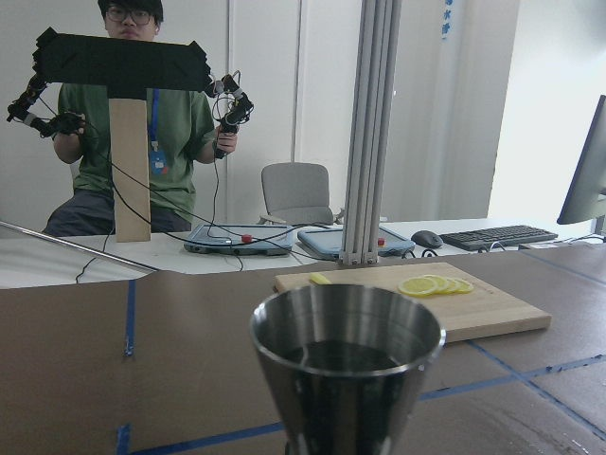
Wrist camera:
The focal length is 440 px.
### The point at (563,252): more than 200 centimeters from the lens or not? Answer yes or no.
No.

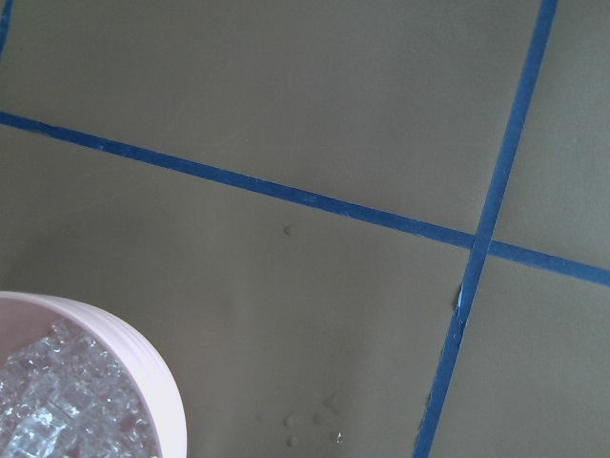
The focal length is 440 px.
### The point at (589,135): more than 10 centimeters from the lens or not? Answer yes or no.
Yes.

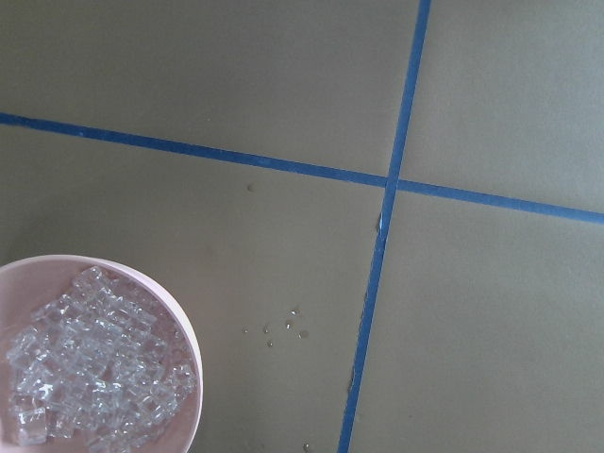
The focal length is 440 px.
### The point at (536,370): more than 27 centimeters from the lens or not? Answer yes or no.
Yes.

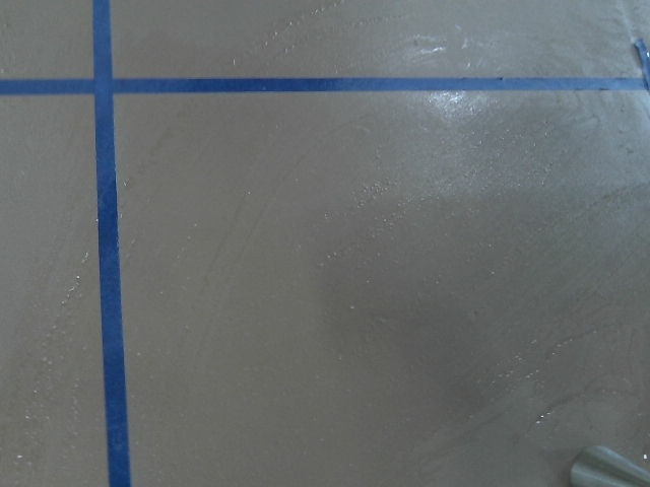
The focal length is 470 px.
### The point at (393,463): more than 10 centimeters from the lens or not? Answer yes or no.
Yes.

